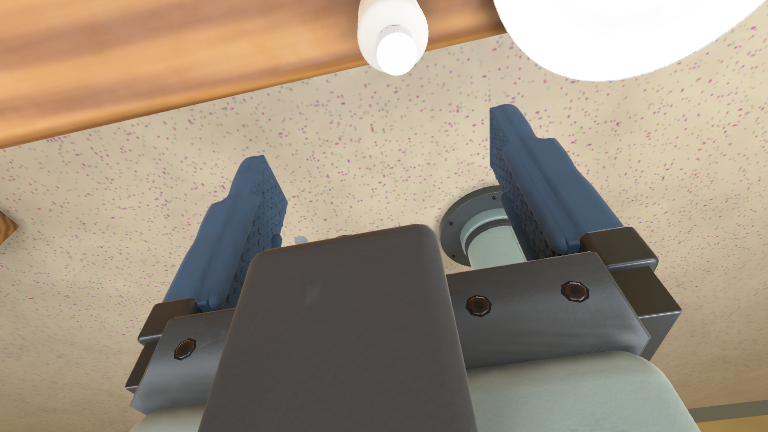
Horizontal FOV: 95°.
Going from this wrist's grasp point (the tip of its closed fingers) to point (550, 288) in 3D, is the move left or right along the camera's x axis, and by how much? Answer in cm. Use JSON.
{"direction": "right", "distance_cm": 3.4}

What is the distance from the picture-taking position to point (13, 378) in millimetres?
2403

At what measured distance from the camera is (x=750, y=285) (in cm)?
205.8

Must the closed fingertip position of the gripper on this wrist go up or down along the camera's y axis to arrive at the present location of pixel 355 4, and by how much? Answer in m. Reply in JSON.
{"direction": "up", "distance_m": 0.152}

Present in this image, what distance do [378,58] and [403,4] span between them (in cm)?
4.4

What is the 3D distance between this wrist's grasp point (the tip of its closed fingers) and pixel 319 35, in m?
0.212

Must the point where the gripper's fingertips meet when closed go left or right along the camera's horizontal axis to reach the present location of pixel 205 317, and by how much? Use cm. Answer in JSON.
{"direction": "left", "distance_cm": 3.8}

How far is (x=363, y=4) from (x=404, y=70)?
0.077m

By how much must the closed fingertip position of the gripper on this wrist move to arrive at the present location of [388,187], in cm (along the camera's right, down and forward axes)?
(2.1, -9.4, 132.5)

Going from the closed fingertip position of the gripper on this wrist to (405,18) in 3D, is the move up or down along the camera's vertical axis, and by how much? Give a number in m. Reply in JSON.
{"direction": "up", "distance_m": 0.103}

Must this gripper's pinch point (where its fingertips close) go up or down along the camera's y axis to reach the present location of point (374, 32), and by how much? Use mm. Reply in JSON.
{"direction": "up", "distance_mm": 95}

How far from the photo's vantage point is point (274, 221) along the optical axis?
149 mm

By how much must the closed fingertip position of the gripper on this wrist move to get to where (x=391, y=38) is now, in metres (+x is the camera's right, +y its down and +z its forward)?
(0.006, -0.082, 0.057)

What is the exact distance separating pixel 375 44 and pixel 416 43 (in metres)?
0.028

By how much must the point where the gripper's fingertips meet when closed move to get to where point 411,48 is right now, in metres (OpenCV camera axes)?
(0.019, -0.077, 0.062)

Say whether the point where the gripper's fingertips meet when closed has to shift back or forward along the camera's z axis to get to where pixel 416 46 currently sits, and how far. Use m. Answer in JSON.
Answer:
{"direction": "forward", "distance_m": 0.062}

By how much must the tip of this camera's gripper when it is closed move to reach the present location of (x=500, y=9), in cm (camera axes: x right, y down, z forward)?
(9.6, -14.1, 13.0)

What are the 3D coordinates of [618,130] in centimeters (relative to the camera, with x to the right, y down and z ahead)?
(89.0, -32.5, 135.1)

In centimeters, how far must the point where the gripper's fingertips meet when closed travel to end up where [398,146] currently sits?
122.4

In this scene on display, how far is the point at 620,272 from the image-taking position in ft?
0.256
